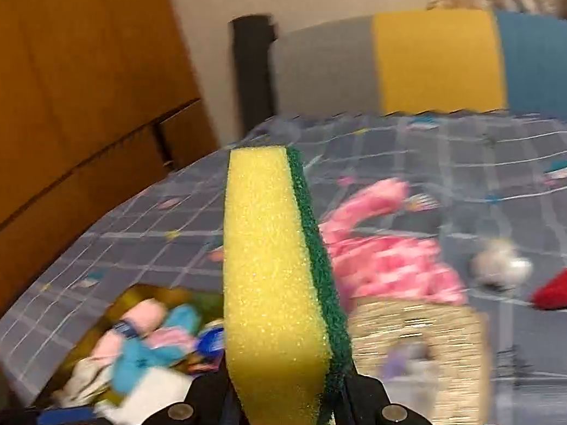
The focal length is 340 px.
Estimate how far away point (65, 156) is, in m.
0.88
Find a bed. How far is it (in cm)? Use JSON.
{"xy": [560, 207], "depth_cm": 44.6}
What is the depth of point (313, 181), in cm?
70.0
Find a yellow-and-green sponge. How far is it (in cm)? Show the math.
Position in the image: (277, 283)
Opposite edges: (223, 295), (334, 283)
Size in the image = √((334 − 223)² + (295 − 283)²) = 112 px
Actual size ≈ 2.9 cm
Distance from the camera = focal length × actual size ÷ size in the image = 340 × 2.9 ÷ 112 = 8.8 cm
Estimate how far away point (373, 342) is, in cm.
22.1
